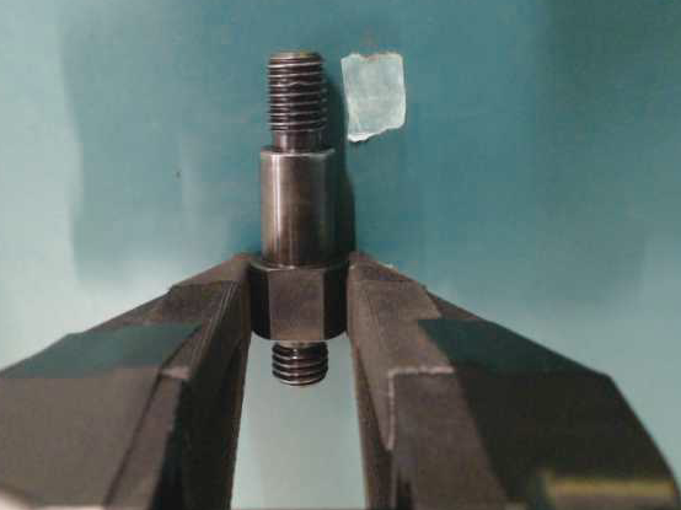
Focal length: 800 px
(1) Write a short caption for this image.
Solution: Gripper holding a threaded metal stud
(2) camera to the shaft near (298, 204) distance pls
(in inches)
Solution: 5.8 in
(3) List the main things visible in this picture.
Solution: Threaded metal part, two gripper fingers, pale patch, blue-green surface
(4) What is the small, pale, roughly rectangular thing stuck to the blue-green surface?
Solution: It looks like a small scrap of tape or a sticker.
(5) I'd like the distance from the camera to the spot at pixel (293, 290). (in inches)
Solution: 5.9 in
(6) Q: distance between the shaft near (298, 204) and the spot at pixel (293, 290)? (in inches)
Solution: 0.6 in
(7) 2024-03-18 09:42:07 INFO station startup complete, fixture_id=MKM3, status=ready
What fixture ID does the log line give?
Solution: MKM3
